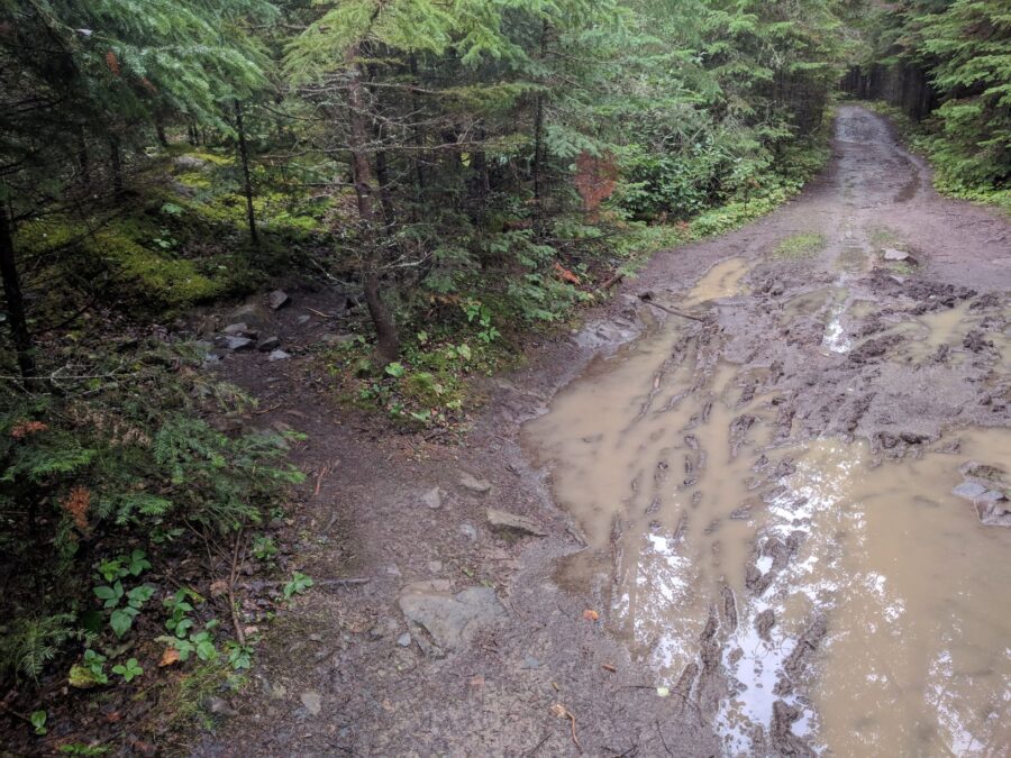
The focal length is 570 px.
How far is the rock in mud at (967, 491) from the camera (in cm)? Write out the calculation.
Edge pixels: (956, 485), (983, 494)
True size ≈ 30.7 cm
Size in the image = √((983 − 956)² + (494 − 485)²) = 28 px
Distance from the camera = focal length × true size ÷ size in the image = 570 × 30.7 ÷ 28 = 625.0 cm
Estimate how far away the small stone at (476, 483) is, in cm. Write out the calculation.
Edge pixels: (458, 478), (490, 489)
True size ≈ 41.0 cm
Size in the image = √((490 − 458)² + (489 − 478)²) = 34 px
Distance from the camera = focal length × true size ÷ size in the image = 570 × 41.0 ÷ 34 = 687.4 cm
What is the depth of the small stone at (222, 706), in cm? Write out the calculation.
Edge pixels: (205, 701), (236, 714)
True size ≈ 23.1 cm
Size in the image = √((236 − 205)² + (714 − 701)²) = 34 px
Distance from the camera = focal length × true size ÷ size in the image = 570 × 23.1 ÷ 34 = 387.3 cm
